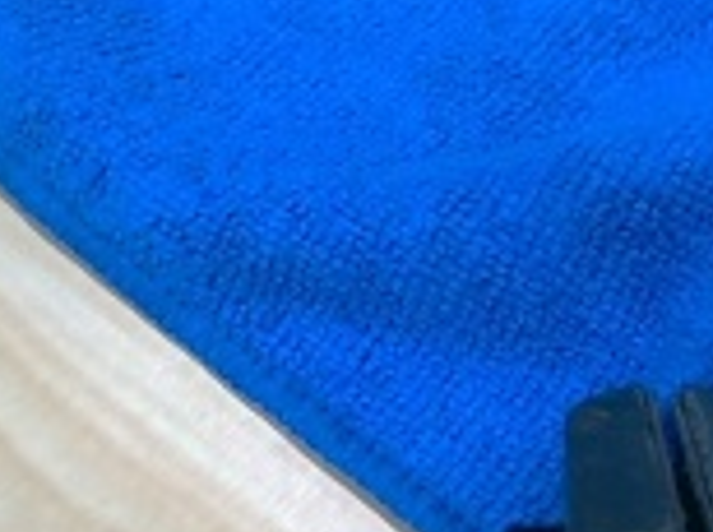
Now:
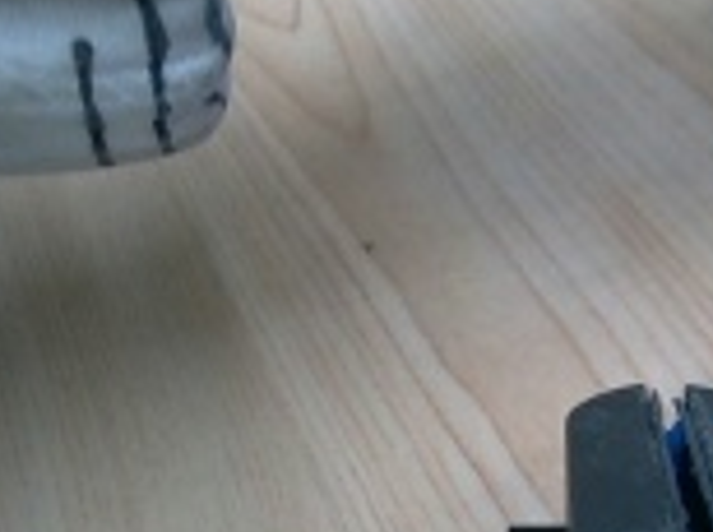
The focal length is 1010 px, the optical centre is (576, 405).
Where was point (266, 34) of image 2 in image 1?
out of view
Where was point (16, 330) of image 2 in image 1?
out of view
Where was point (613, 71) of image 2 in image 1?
out of view
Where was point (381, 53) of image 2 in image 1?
out of view
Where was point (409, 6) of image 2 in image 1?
out of view
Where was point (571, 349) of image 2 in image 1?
out of view
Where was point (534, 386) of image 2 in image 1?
out of view
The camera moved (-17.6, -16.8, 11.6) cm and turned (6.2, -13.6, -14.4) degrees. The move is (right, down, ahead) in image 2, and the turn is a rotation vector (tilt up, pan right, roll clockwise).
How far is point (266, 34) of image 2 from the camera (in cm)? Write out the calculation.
In image 1: out of view, so can't triangulate
Depth by eye ~ 21.0 cm
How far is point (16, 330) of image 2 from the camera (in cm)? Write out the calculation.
In image 1: out of view, so can't triangulate
Depth by eye ~ 17.4 cm
